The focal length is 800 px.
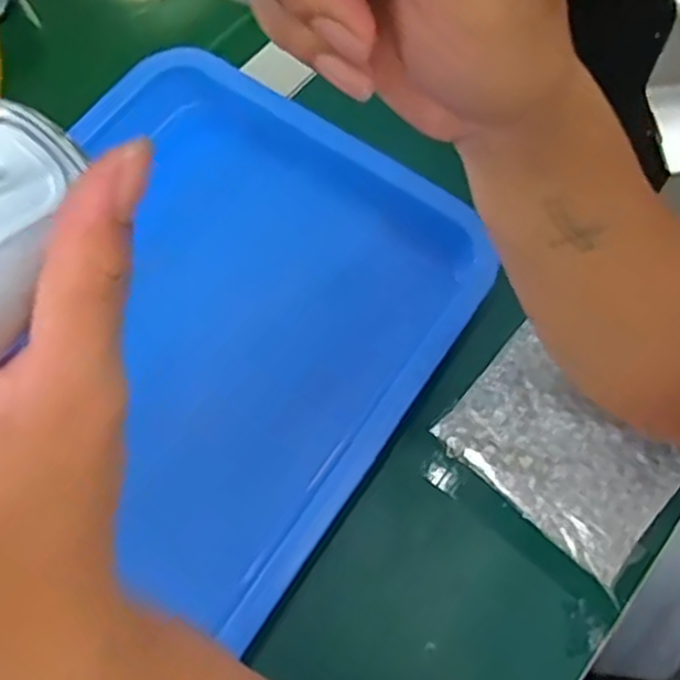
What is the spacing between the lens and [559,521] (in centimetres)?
43.2

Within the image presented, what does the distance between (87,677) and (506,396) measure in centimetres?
28.6

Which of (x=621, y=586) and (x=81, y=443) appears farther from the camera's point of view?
(x=621, y=586)

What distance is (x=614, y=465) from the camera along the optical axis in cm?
43.5

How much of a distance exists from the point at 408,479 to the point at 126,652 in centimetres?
24.6

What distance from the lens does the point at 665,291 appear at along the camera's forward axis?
12.77 inches

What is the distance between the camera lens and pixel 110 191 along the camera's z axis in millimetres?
179

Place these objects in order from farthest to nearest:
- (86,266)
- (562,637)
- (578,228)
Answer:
(562,637) > (578,228) > (86,266)

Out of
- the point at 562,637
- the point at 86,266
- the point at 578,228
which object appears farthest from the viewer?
the point at 562,637

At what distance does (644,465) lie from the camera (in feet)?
1.419

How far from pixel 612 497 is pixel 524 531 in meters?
0.051

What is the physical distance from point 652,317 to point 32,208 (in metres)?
0.249

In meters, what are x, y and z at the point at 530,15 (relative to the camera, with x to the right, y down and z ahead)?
(0.048, -0.082, 0.191)

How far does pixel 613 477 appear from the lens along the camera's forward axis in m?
0.433

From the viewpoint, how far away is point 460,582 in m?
0.438

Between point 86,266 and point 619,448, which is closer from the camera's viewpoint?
point 86,266

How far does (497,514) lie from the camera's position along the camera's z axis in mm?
439

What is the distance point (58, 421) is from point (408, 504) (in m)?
0.285

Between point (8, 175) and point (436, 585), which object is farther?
point (436, 585)

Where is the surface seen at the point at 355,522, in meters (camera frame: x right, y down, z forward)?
(0.010, 0.098, 0.451)

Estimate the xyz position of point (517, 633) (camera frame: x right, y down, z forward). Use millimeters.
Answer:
(93, 151, 426)

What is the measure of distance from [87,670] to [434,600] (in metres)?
0.258

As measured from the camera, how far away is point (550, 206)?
0.883ft
